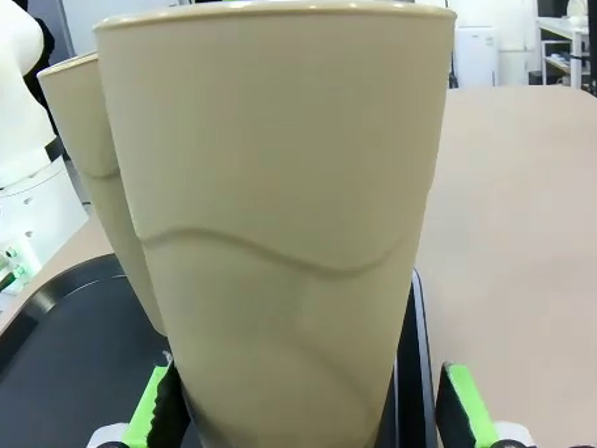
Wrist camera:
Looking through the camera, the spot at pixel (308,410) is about 5 inches away.
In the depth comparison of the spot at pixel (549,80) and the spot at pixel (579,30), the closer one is the spot at pixel (579,30).
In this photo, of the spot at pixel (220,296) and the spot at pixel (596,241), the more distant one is the spot at pixel (596,241).
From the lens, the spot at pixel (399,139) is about 3 inches away.
